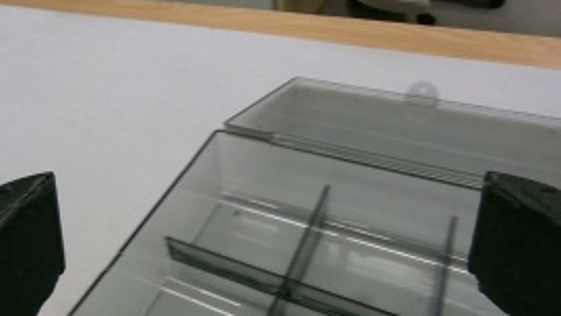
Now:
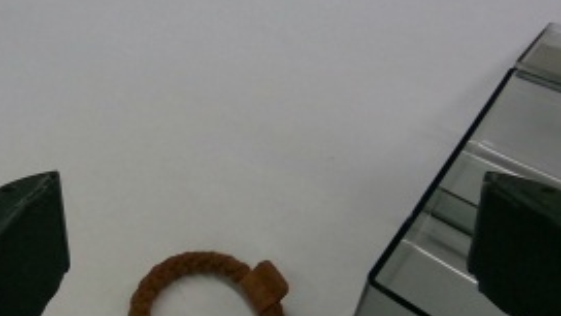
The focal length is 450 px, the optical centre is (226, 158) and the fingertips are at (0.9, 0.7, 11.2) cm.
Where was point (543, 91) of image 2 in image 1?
[240, 142]
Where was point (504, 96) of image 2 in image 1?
[210, 150]
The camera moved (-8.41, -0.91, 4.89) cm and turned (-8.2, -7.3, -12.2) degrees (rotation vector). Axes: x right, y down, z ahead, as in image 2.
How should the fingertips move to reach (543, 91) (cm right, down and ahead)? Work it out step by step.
In image 1: (240, 142)
Lens distortion: small
With the camera's turn undone = (240, 142) rotated by (8.2, 7.3, 12.2) degrees = (308, 86)
Shift in x = 308 - 543 = -235 px
Pixels from centre = 308 - 226 = 82 px
Depth = (focal length × move right - pixels from centre × move ahead) / shift = (450 × (-8.41) - 82 × 4.89) / (-235) = (-3784.5 - 400.98) / (-235) = -4185.48 / (-235) = 17.8 cm
Right of the camera ≈ 12.7 cm
Down from the camera ≈ -2.7 cm
Offset = (right, down, depth) - fingertips = (12.7, -2.7, 17.8) - (0.9, 0.7, 11.2) = (11.8, -3.4, 6.6) cm
Would closing now pinch that exact spot? no
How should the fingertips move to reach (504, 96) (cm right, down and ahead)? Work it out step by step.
In image 1: (210, 150)
Lens distortion: small
With the camera's turn undone = (210, 150) rotated by (8.2, 7.3, 12.2) degrees = (276, 88)
Shift in x = 276 - 504 = -228 px
Pixels from centre = 276 - 226 = 50 px
Depth = (focal length × move right - pixels from centre × move ahead) / shift = (450 × (-8.41) - 50 × 4.89) / (-228) = (-3784.5 - 244.5) / (-228) = -4029 / (-228) = 17.7 cm
Right of the camera = (x - centre x) × depth / focal length = (504 - 226) × 17.7 / 450 = 10.9 cm
Down from the camera = (y - centre y) × depth / focal length = (96 - 158) × 17.7 / 450 = -2.4 cm
Offset = (right, down, depth) - fingertips = (10.9, -2.4, 17.7) - (0.9, 0.7, 11.2) = (10.0, -3.1, 6.5) cm
Would closing now pinch that exact spot? no
